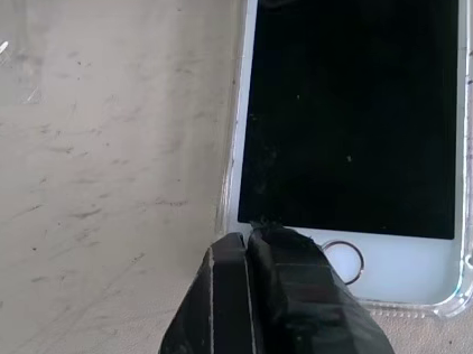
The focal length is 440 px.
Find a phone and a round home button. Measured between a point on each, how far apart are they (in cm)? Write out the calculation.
Phone: at (352, 139), depth ≈ 10.4 cm
Round home button: at (345, 257), depth ≈ 10.0 cm
Offset across the image ≈ 2.7 cm
Depth offset = 10.4 - 10.0 = 0.4 cm
Total distance = √(offset across the image² + depth offset²) = √(2.7² + 0.4²) = 2.7 cm
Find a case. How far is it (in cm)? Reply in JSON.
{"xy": [460, 300], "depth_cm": 9.9}
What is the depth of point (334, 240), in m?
0.100
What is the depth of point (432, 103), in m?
0.105
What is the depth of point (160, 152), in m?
0.115
